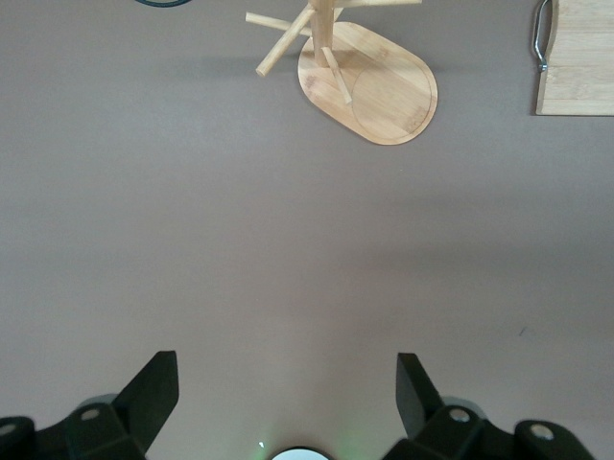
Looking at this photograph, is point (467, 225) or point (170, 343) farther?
point (170, 343)

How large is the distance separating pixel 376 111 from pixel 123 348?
604 mm

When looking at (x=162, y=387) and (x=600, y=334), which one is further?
(x=600, y=334)

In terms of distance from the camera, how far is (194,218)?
2.030 ft

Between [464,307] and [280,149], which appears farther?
[464,307]

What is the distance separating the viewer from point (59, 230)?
0.632 m

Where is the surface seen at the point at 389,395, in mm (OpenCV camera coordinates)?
(144, 294, 675)

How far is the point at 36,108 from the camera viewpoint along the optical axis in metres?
0.590

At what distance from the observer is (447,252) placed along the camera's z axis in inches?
24.20

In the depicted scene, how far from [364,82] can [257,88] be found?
16.3 cm

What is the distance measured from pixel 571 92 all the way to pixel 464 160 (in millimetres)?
173

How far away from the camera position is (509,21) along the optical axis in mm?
538

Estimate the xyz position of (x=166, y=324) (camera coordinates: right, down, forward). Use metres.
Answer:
(-0.257, 0.161, 0.662)

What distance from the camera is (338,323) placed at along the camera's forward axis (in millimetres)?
649

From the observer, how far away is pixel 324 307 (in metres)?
0.643

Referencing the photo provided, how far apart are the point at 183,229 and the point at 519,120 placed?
56.2 centimetres

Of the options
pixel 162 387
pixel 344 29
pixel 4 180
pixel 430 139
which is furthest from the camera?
pixel 4 180

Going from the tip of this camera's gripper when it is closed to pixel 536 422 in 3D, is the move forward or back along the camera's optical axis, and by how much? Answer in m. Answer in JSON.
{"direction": "back", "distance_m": 0.063}

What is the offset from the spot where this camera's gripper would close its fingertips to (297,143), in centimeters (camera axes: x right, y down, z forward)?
(-0.9, -20.6, 42.2)

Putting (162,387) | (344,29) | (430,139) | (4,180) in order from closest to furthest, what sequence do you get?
1. (162,387)
2. (344,29)
3. (430,139)
4. (4,180)

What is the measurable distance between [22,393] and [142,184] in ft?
1.577

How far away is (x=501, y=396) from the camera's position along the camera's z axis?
0.666 meters

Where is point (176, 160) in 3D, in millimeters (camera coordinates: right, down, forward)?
(-217, -119, 599)

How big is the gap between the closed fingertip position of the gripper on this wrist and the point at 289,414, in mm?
595

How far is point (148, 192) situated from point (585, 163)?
700 mm

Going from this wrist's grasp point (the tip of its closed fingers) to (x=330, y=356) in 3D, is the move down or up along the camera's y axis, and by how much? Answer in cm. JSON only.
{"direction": "down", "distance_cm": 15.7}

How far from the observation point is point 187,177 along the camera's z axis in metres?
0.605
